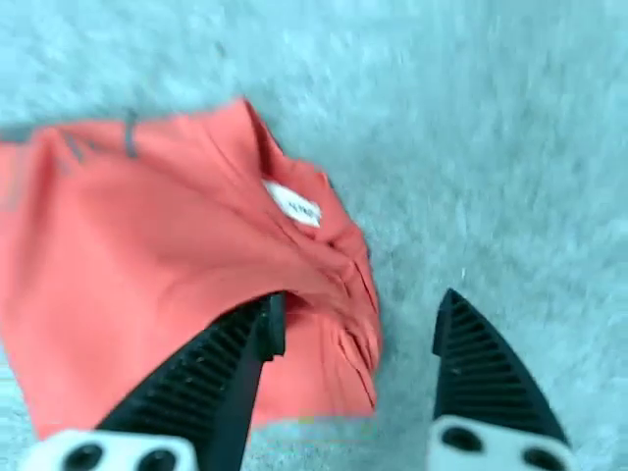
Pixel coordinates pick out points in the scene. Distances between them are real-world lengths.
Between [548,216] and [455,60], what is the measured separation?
0.09 meters

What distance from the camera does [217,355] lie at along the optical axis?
0.10 m

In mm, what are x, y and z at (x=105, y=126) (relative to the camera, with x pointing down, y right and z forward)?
(-43, -82, 186)

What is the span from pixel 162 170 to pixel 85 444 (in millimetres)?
134

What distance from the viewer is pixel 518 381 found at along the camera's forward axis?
0.09 meters

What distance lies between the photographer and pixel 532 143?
0.20m

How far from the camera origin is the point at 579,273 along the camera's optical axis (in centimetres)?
22.0

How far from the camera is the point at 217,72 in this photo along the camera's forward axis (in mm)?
185

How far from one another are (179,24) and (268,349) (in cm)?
13.5

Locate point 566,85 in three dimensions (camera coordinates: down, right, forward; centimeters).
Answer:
(-6.4, 11.6, 19.7)

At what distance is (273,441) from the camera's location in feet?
0.75

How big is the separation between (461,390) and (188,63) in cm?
15.8

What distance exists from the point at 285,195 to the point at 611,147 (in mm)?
152

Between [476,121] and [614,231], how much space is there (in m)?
0.09

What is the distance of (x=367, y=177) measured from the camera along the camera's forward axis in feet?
0.66

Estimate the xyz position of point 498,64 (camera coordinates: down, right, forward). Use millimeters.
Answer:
(-71, 84, 192)

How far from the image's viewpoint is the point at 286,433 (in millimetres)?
227

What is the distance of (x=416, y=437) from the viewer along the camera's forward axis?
0.23 m
